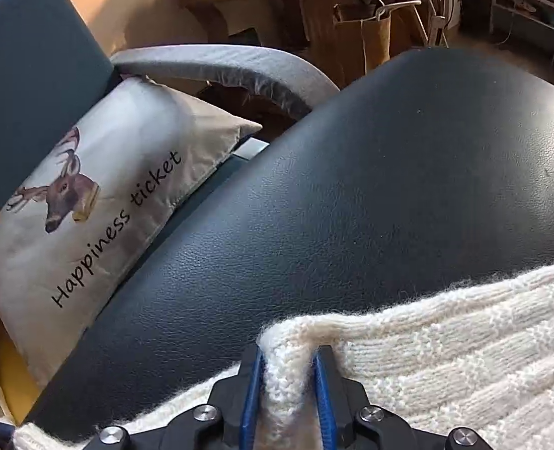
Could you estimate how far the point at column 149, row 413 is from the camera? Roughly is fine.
12 centimetres.

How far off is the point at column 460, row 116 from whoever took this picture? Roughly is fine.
20 centimetres.

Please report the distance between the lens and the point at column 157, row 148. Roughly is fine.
41 centimetres.

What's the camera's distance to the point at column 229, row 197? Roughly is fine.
19 centimetres.

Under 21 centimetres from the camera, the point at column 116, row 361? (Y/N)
Y.

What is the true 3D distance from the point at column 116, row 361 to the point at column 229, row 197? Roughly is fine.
12 centimetres.

